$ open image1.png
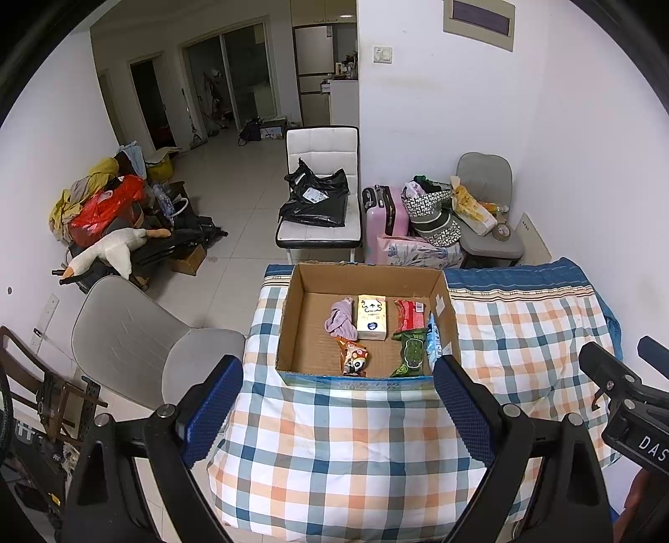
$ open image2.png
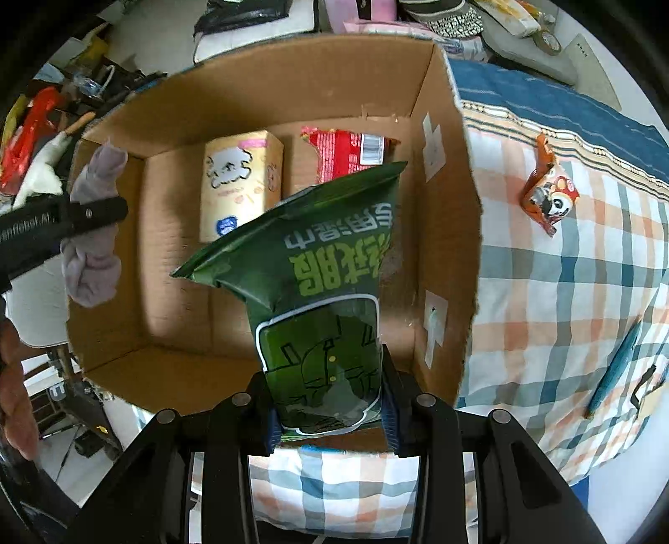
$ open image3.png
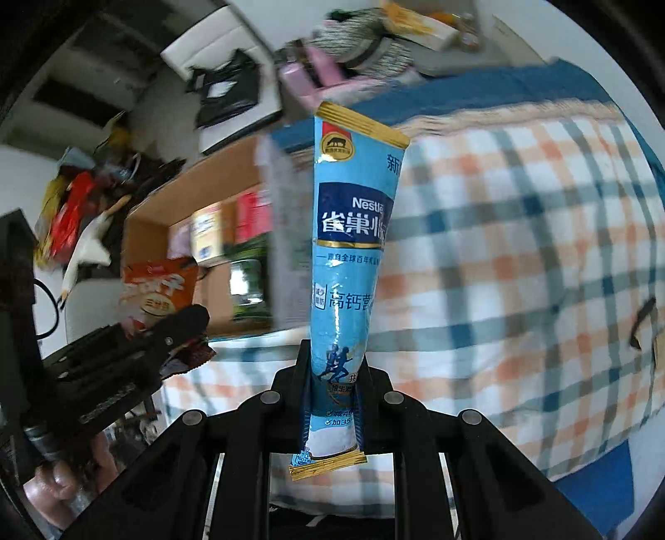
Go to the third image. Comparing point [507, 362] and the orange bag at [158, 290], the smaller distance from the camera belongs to the orange bag at [158, 290].
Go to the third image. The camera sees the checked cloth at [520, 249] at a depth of 259mm.
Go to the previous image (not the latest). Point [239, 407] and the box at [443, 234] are 150mm apart.
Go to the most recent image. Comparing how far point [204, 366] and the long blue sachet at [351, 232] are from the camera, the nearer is the long blue sachet at [351, 232].
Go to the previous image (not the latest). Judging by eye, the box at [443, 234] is 155mm from the camera.
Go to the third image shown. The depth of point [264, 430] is 64mm.
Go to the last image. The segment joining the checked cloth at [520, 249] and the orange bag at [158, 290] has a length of 379mm.
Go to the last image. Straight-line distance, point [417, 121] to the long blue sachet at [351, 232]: 357mm.
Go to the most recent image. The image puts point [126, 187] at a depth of 1435mm.
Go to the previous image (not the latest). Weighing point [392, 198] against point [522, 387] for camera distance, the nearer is point [392, 198].
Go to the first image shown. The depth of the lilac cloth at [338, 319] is 552mm.
